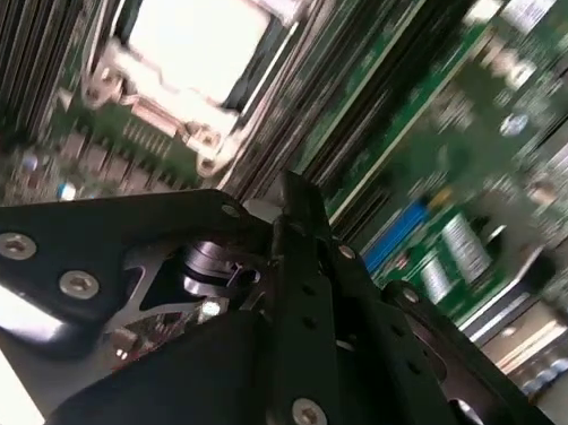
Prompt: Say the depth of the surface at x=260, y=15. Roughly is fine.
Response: Approximately 0.16 m

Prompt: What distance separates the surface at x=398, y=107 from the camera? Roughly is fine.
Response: Approximately 0.18 m

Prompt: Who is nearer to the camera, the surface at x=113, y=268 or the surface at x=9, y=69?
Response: The surface at x=113, y=268

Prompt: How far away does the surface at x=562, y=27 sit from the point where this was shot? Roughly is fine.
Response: Approximately 0.16 m

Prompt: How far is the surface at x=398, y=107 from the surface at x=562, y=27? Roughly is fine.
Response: Approximately 0.06 m

